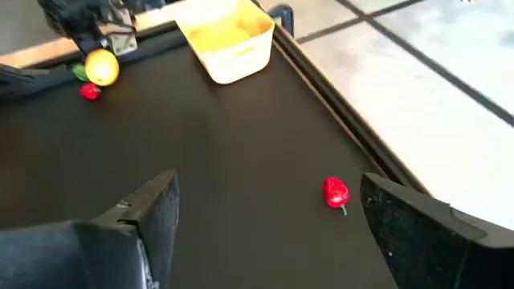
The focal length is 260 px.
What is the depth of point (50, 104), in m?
0.515
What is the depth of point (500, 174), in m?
1.198
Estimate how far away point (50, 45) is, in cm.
63.6
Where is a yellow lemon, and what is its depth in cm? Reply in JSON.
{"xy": [102, 65], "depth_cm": 50.2}
